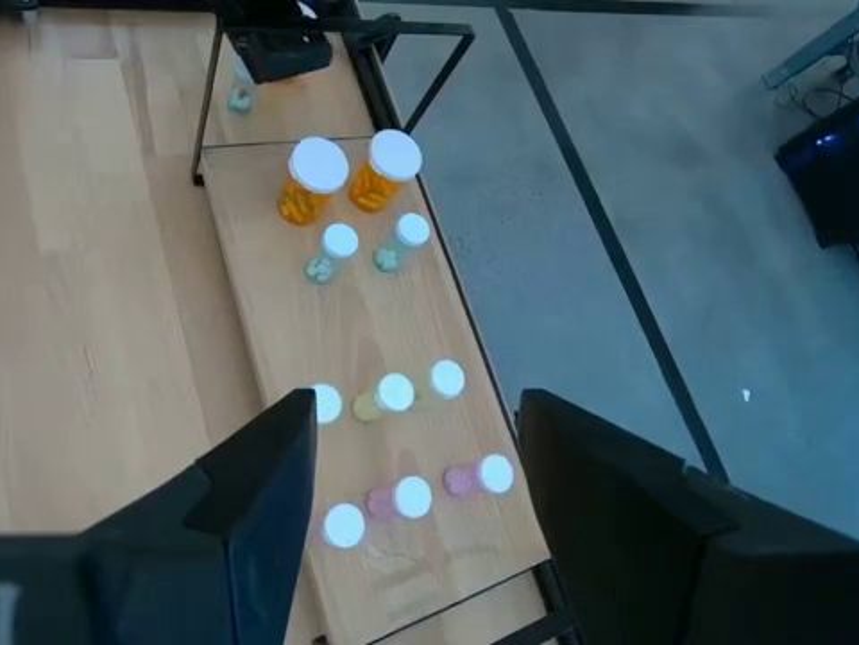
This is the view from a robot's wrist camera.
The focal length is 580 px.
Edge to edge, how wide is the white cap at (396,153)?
Somewhere near 4.4 cm.
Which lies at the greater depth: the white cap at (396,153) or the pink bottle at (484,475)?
The more distant is the white cap.
